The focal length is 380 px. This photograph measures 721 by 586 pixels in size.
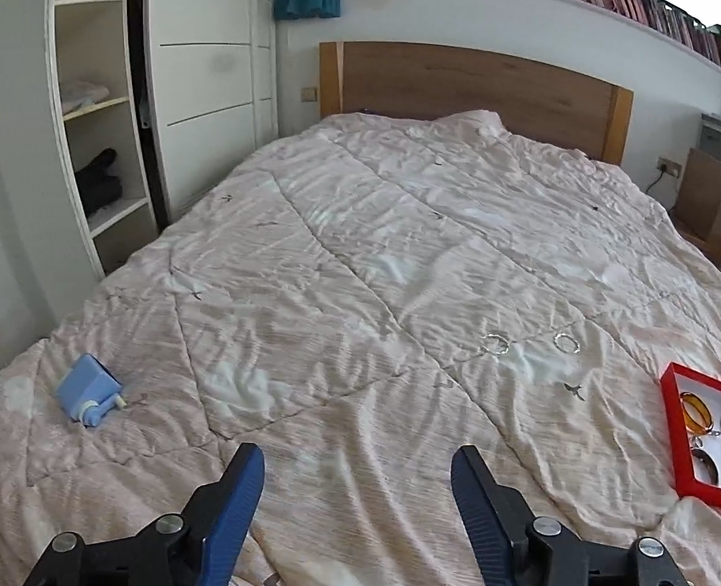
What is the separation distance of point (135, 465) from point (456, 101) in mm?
1878

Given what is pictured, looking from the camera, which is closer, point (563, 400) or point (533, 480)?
point (533, 480)

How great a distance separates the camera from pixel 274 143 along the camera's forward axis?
128.6cm

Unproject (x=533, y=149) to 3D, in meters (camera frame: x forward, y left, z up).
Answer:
(1.330, -0.679, 0.596)

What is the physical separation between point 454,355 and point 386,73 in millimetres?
1680

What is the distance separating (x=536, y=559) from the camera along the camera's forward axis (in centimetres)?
5.7

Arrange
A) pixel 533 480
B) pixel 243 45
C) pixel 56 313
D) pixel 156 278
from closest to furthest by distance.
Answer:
pixel 533 480, pixel 156 278, pixel 56 313, pixel 243 45

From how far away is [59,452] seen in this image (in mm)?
307

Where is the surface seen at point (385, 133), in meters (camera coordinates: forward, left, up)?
(1.371, -0.095, 0.619)

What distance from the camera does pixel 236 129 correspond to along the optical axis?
1491mm

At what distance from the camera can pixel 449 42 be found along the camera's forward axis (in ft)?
4.999

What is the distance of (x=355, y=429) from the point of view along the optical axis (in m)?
0.356

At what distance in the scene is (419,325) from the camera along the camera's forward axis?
498 mm

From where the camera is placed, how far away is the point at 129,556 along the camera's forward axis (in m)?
0.054

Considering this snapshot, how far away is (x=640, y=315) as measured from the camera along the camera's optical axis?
54.4 cm

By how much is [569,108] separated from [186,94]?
5.476 ft

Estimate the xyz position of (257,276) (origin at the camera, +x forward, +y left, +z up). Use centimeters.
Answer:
(60.6, 16.9, 3.0)

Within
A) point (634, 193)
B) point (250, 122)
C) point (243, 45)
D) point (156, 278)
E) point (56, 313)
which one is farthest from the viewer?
point (250, 122)

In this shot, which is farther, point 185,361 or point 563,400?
point 185,361

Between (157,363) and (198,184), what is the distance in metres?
1.072

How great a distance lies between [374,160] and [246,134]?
784 mm

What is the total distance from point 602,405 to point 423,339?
0.248m

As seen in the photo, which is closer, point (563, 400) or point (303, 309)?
point (563, 400)
